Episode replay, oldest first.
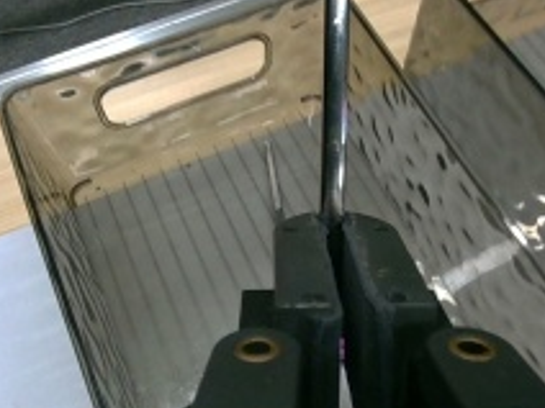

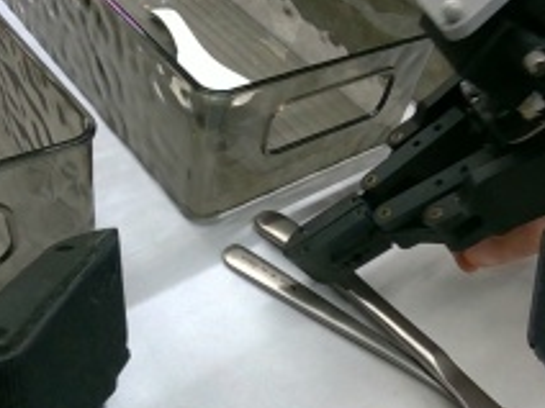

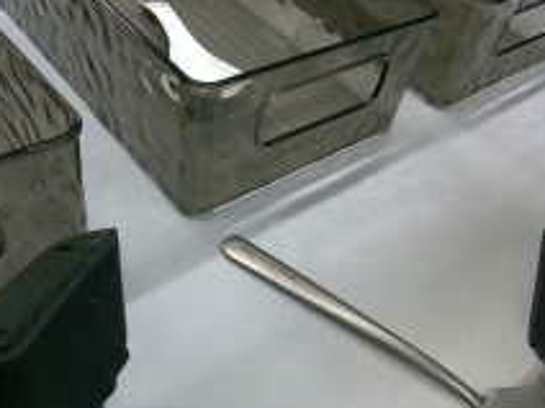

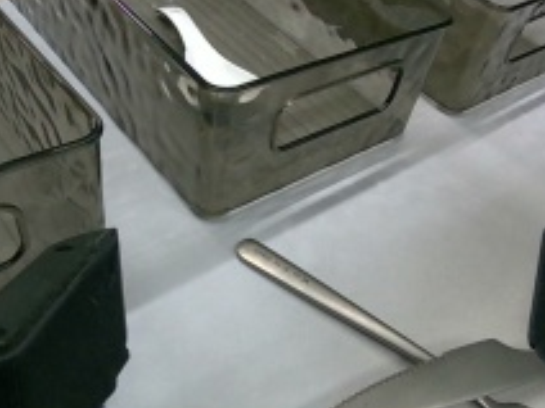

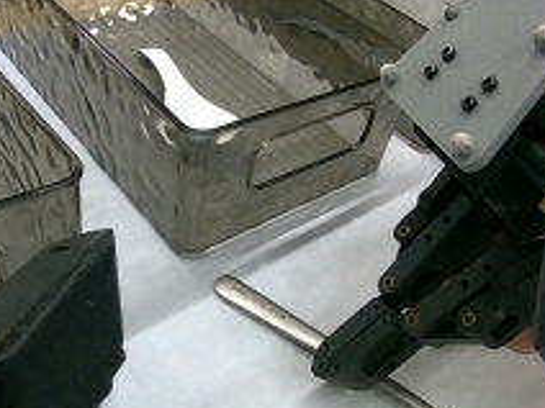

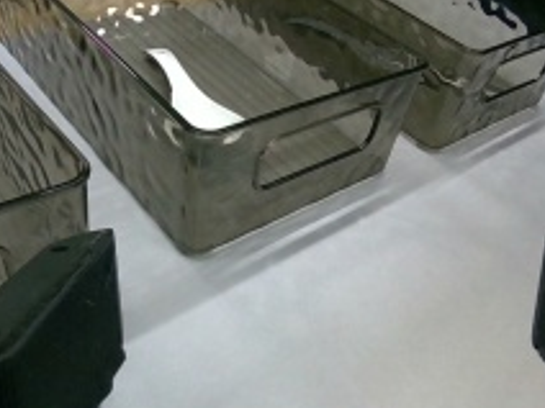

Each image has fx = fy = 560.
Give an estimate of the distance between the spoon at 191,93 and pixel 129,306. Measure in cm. about 15.7 centimeters
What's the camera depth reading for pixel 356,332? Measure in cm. about 26.0 centimeters
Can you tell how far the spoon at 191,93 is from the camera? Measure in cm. about 35.5 centimeters
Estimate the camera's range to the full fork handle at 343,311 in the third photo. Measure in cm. about 23.8 centimeters
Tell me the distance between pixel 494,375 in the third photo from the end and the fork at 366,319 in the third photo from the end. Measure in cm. about 5.6 centimeters
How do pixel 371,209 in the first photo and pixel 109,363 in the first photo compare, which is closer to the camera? pixel 109,363 in the first photo
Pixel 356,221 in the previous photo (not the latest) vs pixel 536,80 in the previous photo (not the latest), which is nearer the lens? pixel 536,80 in the previous photo (not the latest)
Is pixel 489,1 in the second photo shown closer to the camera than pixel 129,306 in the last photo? yes
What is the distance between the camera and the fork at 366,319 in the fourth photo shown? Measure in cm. about 23.9 centimeters
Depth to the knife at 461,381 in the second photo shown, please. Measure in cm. about 22.2 centimeters
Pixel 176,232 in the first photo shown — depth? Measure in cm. about 27.6 centimeters
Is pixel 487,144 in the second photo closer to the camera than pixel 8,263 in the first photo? yes
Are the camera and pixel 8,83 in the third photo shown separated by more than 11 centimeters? yes
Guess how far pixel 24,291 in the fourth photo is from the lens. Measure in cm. about 7.7 centimeters
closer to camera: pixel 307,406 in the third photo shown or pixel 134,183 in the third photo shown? pixel 307,406 in the third photo shown
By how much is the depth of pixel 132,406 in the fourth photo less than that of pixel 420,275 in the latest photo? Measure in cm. 9.0 centimeters
